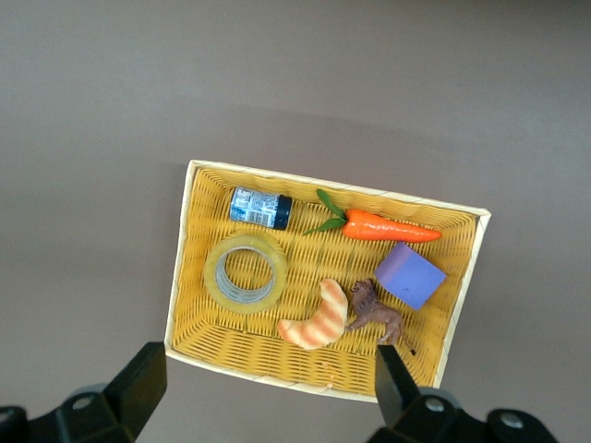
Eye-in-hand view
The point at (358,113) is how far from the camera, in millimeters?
449 mm
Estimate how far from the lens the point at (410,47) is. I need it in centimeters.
43.6 cm
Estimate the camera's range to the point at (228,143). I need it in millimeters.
460 mm
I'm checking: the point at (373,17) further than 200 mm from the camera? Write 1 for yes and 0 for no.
1
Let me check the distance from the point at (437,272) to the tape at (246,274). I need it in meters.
0.241 m
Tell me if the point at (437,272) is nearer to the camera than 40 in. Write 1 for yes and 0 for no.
1
